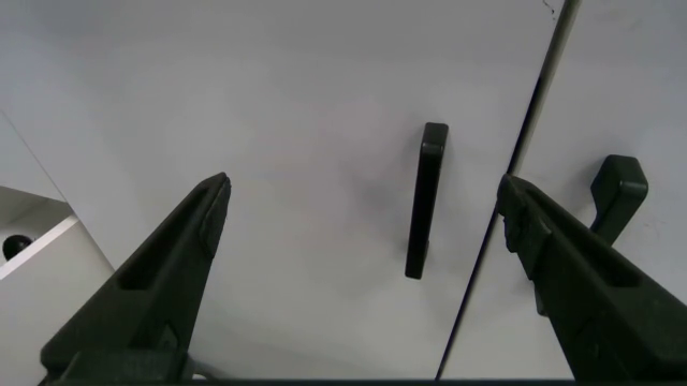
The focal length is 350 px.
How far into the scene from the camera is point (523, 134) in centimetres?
17.3

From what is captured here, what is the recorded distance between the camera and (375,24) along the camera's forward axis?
0.524 ft

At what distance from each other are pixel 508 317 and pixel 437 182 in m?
0.152

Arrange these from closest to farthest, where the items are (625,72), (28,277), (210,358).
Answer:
(625,72)
(28,277)
(210,358)

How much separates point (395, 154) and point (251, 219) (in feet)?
0.452

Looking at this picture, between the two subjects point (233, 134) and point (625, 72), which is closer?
point (625, 72)

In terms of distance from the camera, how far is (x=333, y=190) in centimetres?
23.4

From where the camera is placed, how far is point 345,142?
207mm

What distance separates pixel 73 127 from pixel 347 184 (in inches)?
9.08

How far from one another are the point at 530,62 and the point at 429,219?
8.9 cm

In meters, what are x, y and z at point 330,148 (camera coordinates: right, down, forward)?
(-0.006, -0.028, 0.213)

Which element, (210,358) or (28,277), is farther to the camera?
(210,358)

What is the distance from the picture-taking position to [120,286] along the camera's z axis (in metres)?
0.075

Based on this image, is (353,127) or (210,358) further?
(210,358)

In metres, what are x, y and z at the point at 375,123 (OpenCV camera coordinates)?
(0.020, -0.039, 0.192)

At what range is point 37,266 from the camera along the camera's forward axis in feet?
1.203

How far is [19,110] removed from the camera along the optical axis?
288 mm

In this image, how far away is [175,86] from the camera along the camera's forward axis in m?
0.220

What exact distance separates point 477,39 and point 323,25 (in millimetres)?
71

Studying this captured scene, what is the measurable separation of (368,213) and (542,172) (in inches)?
4.21

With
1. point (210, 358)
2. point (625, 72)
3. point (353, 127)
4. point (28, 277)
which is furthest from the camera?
point (210, 358)

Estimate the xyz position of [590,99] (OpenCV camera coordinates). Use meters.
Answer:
(0.110, -0.042, 0.150)

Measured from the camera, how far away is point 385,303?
11.67 inches
